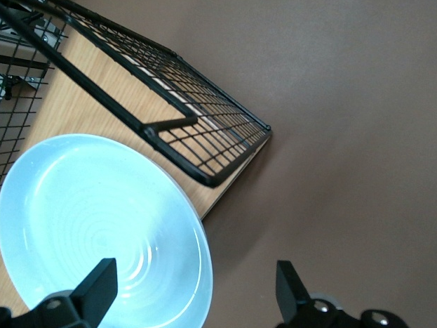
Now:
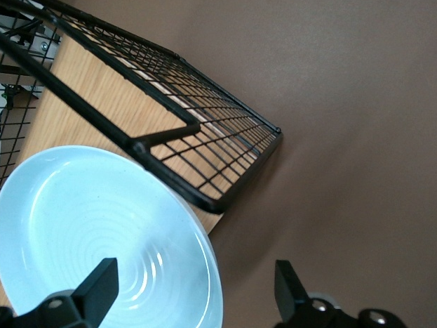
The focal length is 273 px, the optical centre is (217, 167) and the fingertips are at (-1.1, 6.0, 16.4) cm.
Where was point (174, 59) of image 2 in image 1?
[172, 57]
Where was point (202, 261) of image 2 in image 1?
[195, 244]
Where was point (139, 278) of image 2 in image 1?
[136, 259]
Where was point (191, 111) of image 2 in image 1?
[189, 105]
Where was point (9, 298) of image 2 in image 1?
[10, 276]
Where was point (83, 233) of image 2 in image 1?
[83, 217]
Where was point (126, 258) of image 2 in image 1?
[124, 240]
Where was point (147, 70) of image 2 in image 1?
[149, 67]
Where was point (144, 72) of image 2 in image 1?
[147, 69]
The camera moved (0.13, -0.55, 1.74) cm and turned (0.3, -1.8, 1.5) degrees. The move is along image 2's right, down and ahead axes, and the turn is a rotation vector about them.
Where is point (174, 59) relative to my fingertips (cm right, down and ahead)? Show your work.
Same point in image 1: (172, 57)
Lens distortion: small
Without the rotation = (172, 57) rotated by (-0.3, 1.8, -1.5) degrees = (178, 60)
Parallax in x = 178 − 174 = 4 px, too small to triangulate
Estimated depth ≈ 30.6 cm
Right of the camera = (x − centre x) × depth / focal length = (174 − 217) × 30.6 / 273 = -4.8 cm
Down from the camera = (y − centre y) × depth / focal length = (59 − 167) × 30.6 / 273 = -12.1 cm
From the fingertips = (right, down, depth) − fingertips = (-4.8, -12.1, 30.6) − (-1.1, 6.0, 16.4) = (-3.7, -18.1, 14.2) cm
Would the fingertips close on that exact spot? no
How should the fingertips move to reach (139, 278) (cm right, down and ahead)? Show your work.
Same point in image 1: (136, 259)
Lens distortion: small
Without the rotation = (136, 259) rotated by (-0.3, 1.8, -1.5) degrees = (148, 262)
Parallax in y = 262 − 278 = -16 px
Pixels from centre = 262 − 167 = 95 px
Depth = (focal length × move down − pixels from centre × move ahead) / parallax = (273 × (-0.55) − 95 × 1.74) / (-16) = (-150.15 − 165.3) / (-16) = -315.45 / (-16) = 19.7 cm
Right of the camera = (x − centre x) × depth / focal length = (139 − 217) × 19.7 / 273 = -5.6 cm
Down from the camera = (y − centre y) × depth / focal length = (278 − 167) × 19.7 / 273 = 8.0 cm
From the fingertips = (right, down, depth) − fingertips = (-5.6, 8.0, 19.7) − (-1.1, 6.0, 16.4) = (-4.5, 2.0, 3.3) cm
Would the fingertips close on that exact spot? no
